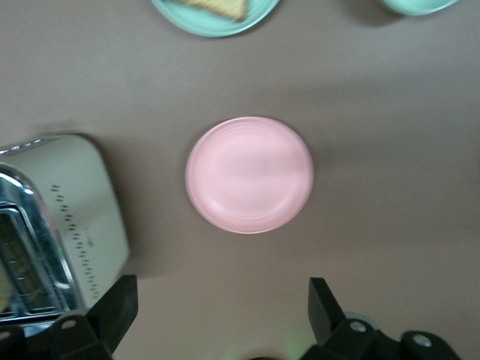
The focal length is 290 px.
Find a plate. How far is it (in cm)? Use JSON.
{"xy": [249, 175], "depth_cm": 48.6}
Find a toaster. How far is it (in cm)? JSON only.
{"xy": [64, 244], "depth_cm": 33.8}
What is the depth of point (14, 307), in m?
0.36
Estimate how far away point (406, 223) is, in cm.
52.4
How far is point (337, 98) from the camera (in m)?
0.45
